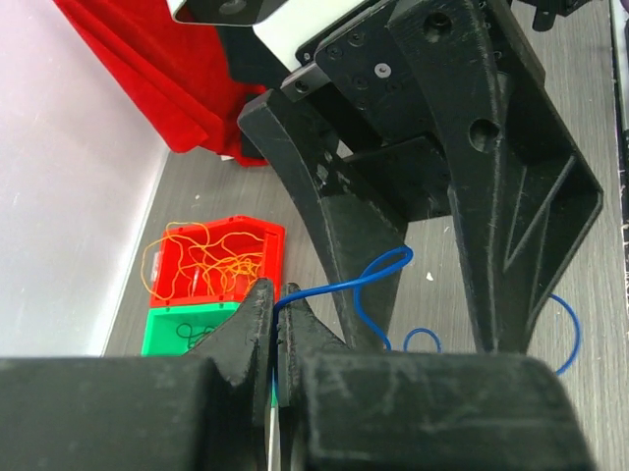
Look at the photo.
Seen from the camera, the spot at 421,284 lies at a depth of 52.9 cm.
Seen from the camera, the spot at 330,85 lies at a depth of 17.5 cm.
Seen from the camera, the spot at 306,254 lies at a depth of 60.9 cm.
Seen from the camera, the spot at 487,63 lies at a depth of 11.7 cm.
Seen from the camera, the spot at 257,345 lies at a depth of 8.7 cm.
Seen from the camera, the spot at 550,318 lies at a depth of 46.2 cm.
